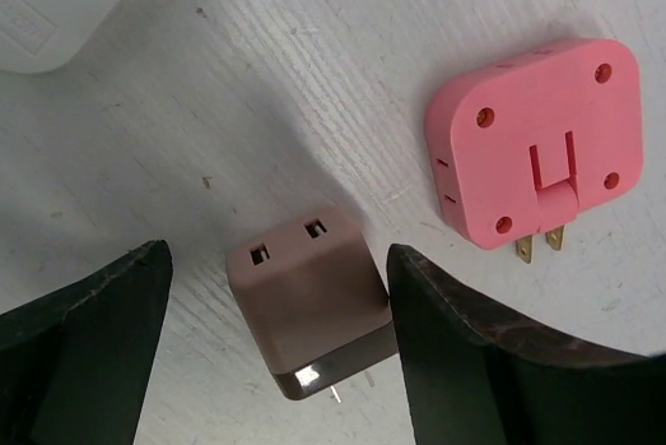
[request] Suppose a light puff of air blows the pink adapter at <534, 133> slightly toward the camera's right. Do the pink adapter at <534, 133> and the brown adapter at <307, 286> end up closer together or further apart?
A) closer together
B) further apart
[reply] B
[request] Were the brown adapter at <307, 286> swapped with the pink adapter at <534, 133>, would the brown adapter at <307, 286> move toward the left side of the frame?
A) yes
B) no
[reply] B
